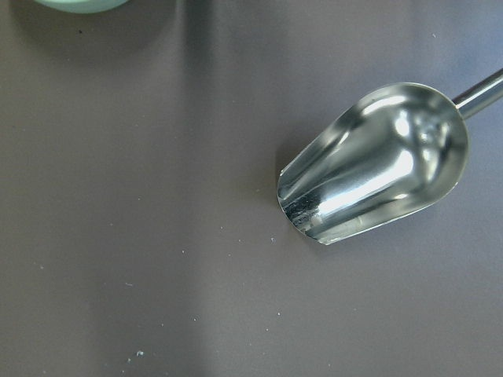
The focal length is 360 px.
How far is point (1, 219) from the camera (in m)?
0.30
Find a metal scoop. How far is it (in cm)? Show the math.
Pixel: (391, 156)
Opposite edges: (373, 92), (420, 209)
Apparent size = √((420 - 373)² + (209 - 92)²) = 126 px
True size ≈ 9.7 cm
Depth = focal length · true size / apparent size = 360 · 9.7 / 126 = 27.7 cm
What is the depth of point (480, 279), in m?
0.32
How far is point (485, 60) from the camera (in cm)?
31.8
